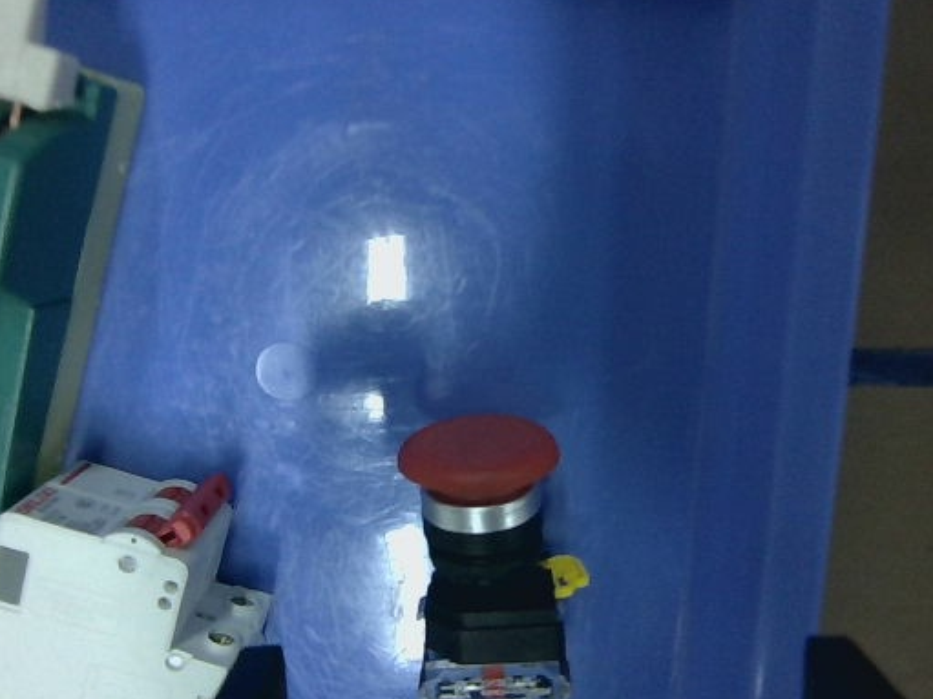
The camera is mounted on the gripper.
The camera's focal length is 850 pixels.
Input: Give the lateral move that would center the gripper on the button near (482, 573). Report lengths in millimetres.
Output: left 10 mm
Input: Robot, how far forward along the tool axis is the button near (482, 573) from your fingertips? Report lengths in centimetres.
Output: 4.1 cm
